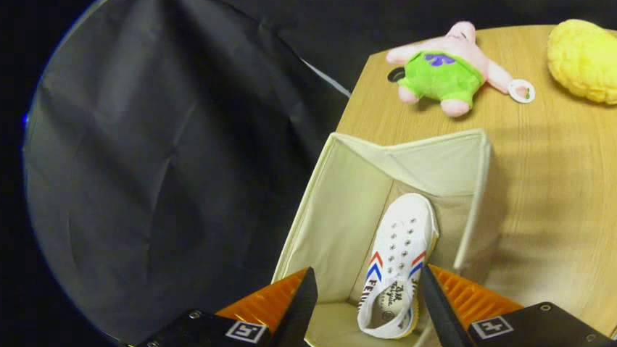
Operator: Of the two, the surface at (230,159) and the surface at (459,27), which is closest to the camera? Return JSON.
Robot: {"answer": "surface at (459,27)"}
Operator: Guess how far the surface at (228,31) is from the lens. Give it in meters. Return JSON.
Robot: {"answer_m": 0.728}
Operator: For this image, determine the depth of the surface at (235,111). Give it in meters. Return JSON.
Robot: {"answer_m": 0.825}
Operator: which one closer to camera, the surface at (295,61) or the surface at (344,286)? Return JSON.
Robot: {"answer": "surface at (344,286)"}
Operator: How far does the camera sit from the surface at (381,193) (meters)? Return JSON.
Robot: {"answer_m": 0.421}
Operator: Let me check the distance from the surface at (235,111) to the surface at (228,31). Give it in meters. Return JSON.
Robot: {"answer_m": 0.380}
